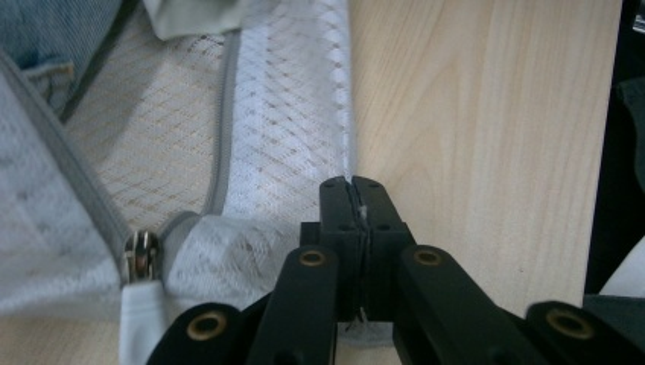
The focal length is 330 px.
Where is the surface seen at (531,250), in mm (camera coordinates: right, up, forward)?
(71, -23, 112)

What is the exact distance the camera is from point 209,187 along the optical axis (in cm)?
9.6

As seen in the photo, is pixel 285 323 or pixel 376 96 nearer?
pixel 285 323

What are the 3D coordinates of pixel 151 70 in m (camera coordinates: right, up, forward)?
(-0.058, 0.038, 0.111)

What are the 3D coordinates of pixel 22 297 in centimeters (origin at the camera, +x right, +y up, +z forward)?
(-7.5, -2.9, 8.2)

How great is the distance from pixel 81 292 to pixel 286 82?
8.1cm

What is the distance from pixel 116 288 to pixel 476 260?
10.8 centimetres

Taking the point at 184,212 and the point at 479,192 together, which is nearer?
the point at 184,212

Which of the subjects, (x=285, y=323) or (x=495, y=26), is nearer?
(x=285, y=323)

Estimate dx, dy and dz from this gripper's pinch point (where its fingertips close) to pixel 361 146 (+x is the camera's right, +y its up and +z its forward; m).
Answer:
(0.004, 0.020, 0.001)

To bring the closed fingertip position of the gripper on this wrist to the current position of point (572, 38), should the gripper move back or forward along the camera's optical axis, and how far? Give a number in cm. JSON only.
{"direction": "forward", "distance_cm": 2.3}

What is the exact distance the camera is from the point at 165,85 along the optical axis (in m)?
0.110

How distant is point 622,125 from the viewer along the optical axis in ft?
0.521

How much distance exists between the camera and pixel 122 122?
0.102 m

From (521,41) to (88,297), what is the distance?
175 millimetres

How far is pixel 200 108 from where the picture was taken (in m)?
0.107

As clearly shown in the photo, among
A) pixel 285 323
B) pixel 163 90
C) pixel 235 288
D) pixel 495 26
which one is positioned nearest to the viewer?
pixel 285 323

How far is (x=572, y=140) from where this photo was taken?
4.87 inches

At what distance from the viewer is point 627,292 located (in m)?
0.145

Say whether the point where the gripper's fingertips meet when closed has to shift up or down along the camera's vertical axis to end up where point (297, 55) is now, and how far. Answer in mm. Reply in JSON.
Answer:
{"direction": "up", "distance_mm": 50}

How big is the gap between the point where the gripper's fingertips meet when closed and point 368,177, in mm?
12

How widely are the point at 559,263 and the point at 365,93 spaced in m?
0.090

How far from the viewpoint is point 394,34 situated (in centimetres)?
13.6

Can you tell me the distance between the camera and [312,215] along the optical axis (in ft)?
0.312

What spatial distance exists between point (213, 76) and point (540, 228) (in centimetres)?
12.4

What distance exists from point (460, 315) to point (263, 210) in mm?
58

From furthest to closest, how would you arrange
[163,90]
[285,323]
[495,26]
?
1. [495,26]
2. [163,90]
3. [285,323]
